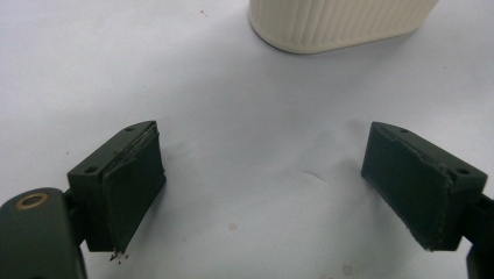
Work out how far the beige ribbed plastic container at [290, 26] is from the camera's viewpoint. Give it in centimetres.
11
